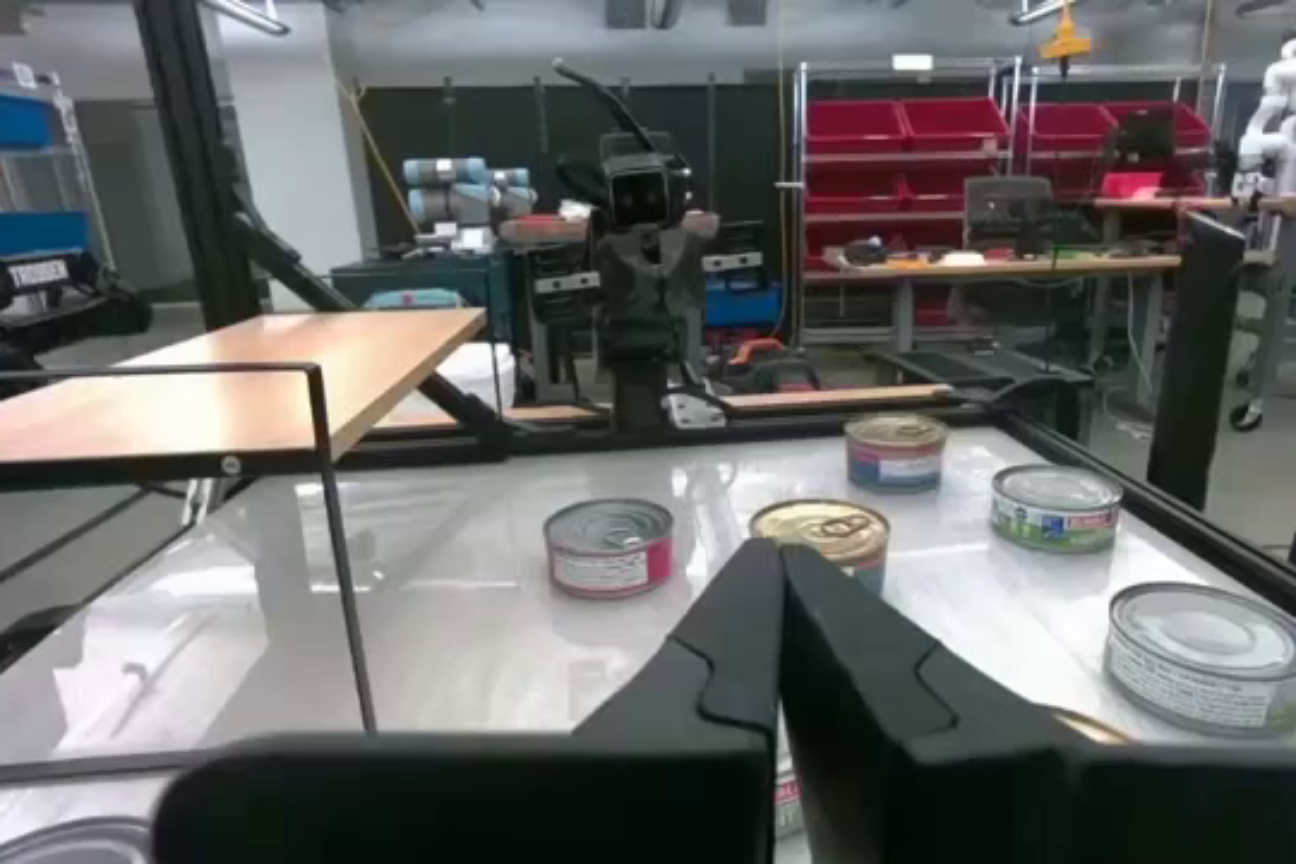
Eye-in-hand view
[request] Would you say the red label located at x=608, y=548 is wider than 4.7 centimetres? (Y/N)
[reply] Y
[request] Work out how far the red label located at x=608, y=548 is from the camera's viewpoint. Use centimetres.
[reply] Roughly 48.2 centimetres.
